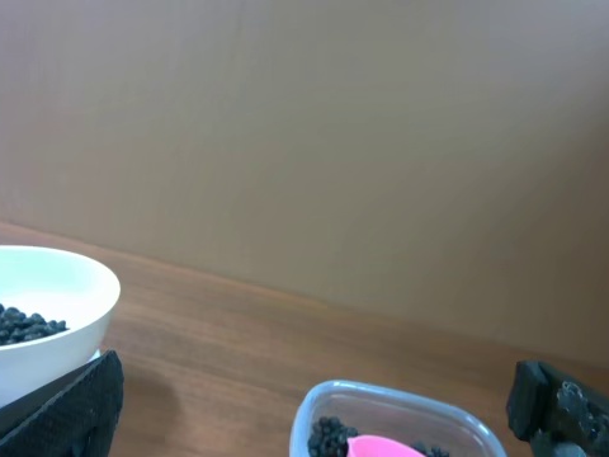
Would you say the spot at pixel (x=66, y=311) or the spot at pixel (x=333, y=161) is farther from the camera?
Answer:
spot at pixel (x=333, y=161)
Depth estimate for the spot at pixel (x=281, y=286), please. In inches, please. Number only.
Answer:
26.0
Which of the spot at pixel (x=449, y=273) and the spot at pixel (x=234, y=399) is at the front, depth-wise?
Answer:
spot at pixel (x=234, y=399)
